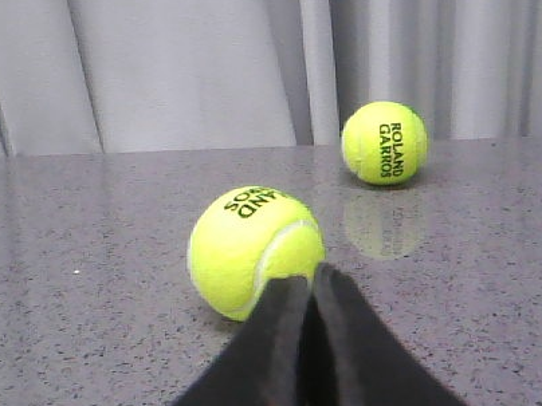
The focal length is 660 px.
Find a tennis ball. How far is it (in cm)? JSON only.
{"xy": [255, 236], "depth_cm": 30.6}
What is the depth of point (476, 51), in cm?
63.8
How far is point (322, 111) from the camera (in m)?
0.662
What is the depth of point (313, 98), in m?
0.661
